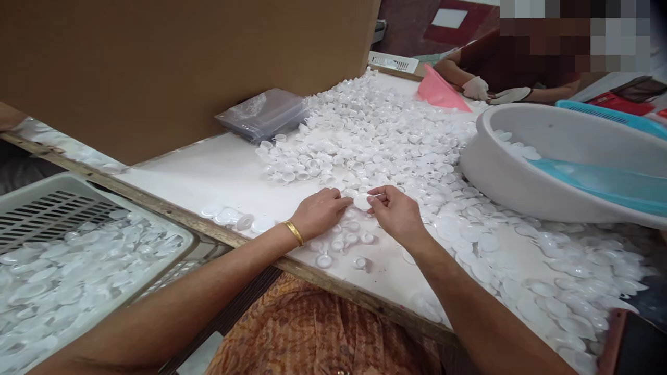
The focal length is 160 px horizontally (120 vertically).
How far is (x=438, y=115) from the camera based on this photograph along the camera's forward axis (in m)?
0.567

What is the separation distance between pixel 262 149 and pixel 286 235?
1.000ft

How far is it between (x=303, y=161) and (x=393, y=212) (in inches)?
10.25

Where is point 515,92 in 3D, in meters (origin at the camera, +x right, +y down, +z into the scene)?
(0.766, -0.514, 0.685)

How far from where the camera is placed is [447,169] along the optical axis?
41.3 centimetres

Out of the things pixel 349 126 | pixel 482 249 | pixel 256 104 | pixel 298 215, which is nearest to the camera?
pixel 298 215

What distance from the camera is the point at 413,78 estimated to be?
2.692 ft

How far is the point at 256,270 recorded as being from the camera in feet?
0.670

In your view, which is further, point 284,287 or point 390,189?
point 284,287

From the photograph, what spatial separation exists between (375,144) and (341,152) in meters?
0.124

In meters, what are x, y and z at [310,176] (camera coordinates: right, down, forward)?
(-0.051, -0.028, 0.388)

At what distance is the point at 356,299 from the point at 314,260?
9.4cm

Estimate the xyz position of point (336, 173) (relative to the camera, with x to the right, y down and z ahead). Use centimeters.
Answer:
(1.2, -4.1, 40.4)

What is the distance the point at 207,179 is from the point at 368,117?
50.7cm

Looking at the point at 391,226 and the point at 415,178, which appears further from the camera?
the point at 415,178

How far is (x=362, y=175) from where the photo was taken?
1.287 ft

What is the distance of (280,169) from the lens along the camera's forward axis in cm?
38.2

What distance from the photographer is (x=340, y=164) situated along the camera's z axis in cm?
42.1

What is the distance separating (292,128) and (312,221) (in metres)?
0.386

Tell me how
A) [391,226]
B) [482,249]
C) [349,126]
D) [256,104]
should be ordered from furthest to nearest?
[349,126] > [256,104] > [482,249] > [391,226]

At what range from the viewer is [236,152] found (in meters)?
0.407

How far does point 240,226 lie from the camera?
11.43 inches

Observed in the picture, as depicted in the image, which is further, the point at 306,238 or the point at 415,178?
the point at 415,178
